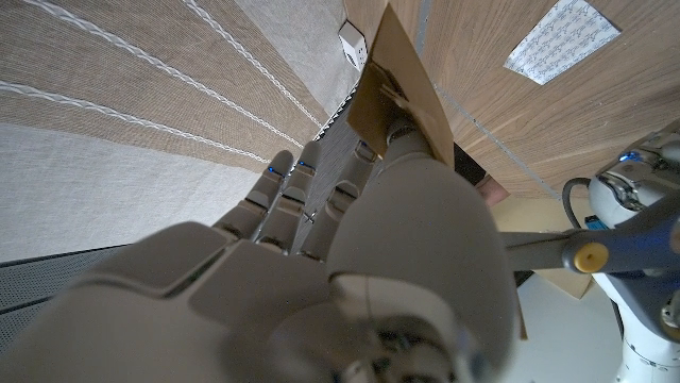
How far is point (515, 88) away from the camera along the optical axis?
1.311ft

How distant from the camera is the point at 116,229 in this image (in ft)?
1.773

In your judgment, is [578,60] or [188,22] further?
[188,22]

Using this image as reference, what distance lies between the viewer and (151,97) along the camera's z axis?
41.1 cm

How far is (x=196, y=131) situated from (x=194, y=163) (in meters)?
0.089

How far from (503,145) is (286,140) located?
0.630 m

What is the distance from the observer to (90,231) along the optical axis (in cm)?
49.6

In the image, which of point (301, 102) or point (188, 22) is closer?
point (188, 22)

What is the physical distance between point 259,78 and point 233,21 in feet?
0.422

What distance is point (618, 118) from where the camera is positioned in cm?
30.1

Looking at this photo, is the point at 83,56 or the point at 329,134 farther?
the point at 329,134

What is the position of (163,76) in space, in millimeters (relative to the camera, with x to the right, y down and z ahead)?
(-308, -194, 402)

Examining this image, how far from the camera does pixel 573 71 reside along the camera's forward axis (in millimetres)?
300

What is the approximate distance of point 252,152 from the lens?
0.710 m

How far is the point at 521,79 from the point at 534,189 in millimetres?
359

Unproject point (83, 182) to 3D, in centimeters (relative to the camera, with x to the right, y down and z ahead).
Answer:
(-46.6, -2.8, 42.2)

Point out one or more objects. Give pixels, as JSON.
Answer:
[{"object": "blue-handled scissors", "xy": [595, 252]}, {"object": "bag", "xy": [398, 101]}]

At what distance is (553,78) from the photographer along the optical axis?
329 millimetres
